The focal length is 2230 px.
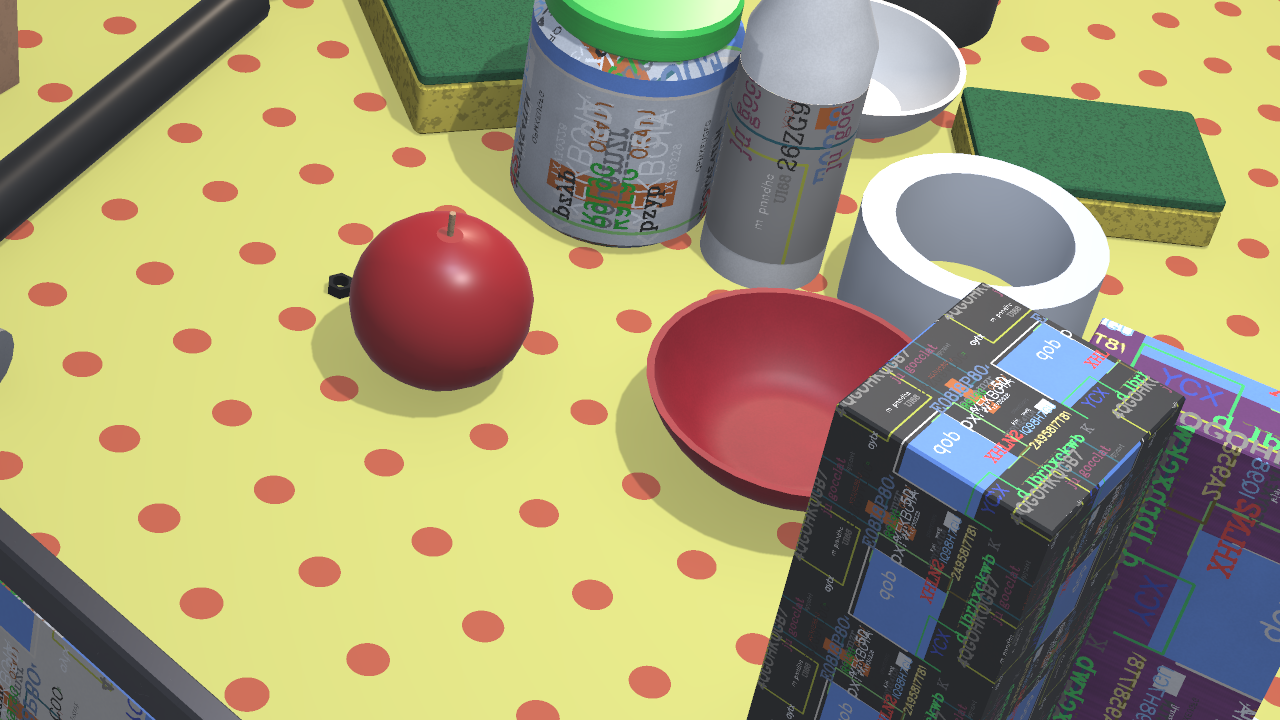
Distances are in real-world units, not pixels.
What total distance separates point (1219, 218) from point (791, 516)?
29.1cm

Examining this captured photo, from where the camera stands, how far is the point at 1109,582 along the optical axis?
70.3 cm

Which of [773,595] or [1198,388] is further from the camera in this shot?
[773,595]

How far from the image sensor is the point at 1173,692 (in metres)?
0.71

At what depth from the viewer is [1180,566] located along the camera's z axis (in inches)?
27.04

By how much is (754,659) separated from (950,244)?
263mm

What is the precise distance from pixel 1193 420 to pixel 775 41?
0.28m

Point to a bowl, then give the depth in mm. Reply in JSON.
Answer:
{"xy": [763, 384], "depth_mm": 894}

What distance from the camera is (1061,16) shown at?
45.69 inches

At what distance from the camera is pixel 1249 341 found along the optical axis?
974mm

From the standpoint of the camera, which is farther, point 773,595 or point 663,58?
point 663,58

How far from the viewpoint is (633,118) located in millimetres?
903

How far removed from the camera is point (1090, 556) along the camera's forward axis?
0.64 metres

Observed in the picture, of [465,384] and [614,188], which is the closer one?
[465,384]

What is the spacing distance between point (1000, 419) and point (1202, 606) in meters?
0.12

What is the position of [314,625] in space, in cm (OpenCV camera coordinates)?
(-11.2, 9.1, 76.8)

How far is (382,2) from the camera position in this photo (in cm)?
102.3

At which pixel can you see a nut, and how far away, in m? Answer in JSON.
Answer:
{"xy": [338, 282], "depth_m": 0.905}

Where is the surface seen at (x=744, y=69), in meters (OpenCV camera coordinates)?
(0.042, -0.117, 0.897)
